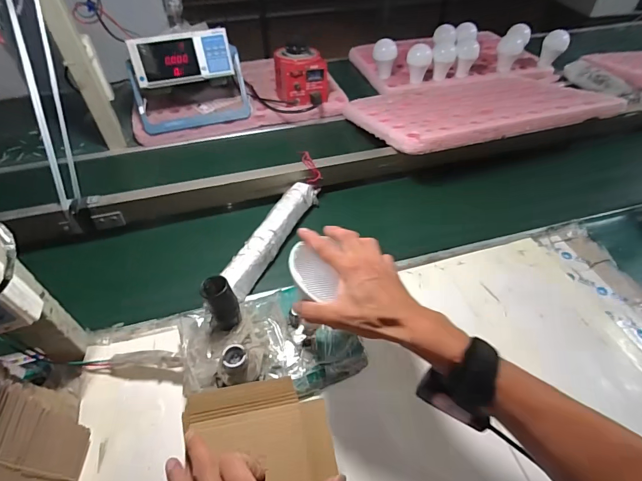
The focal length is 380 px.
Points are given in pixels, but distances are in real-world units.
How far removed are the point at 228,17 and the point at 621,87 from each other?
202.2 centimetres

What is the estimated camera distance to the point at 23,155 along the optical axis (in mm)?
882

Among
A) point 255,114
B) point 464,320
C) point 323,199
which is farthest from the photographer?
point 255,114

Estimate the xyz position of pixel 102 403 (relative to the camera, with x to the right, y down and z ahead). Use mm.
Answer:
(-277, 207, 485)

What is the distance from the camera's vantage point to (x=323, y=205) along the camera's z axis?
2.616 feet

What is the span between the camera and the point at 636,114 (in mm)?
847

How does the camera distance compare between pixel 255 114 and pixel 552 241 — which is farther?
pixel 255 114

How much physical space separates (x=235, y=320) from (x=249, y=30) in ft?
7.625

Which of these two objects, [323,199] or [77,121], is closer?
[323,199]

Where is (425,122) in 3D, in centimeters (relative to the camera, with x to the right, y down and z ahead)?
(21.5, -24.2, 77.0)

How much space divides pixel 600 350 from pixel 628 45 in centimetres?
150.9

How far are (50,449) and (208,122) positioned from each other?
725 millimetres

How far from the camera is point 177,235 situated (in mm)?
736

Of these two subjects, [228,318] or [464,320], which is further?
[464,320]

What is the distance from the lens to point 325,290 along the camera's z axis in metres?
0.397

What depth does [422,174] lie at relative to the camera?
0.784 m

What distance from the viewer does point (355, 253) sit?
42.3 cm

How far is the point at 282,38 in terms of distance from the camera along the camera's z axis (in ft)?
8.143

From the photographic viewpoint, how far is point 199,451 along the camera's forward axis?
1.184 feet

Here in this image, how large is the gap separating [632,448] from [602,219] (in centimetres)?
55.8

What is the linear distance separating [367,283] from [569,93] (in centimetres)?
82.2

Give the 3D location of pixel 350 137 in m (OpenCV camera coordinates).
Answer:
(0.079, -0.279, 1.019)

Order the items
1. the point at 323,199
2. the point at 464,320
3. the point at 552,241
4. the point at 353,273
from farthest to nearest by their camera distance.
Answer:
1. the point at 323,199
2. the point at 552,241
3. the point at 464,320
4. the point at 353,273
